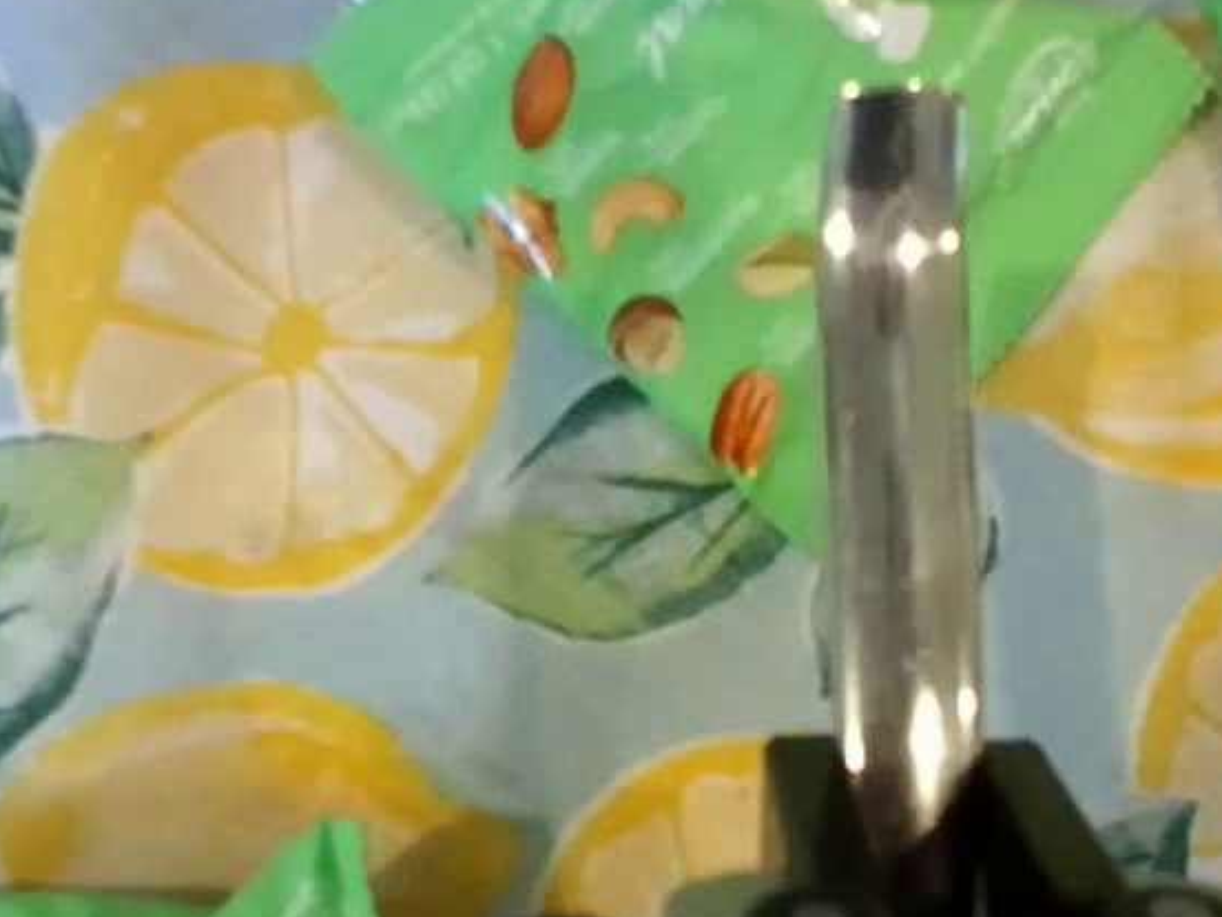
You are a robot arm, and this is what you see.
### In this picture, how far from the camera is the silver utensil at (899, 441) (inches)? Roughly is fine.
Approx. 6 inches.

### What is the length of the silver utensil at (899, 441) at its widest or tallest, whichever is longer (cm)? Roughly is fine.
Approx. 8 centimetres.

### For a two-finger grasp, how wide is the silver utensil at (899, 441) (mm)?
Approx. 15 millimetres.

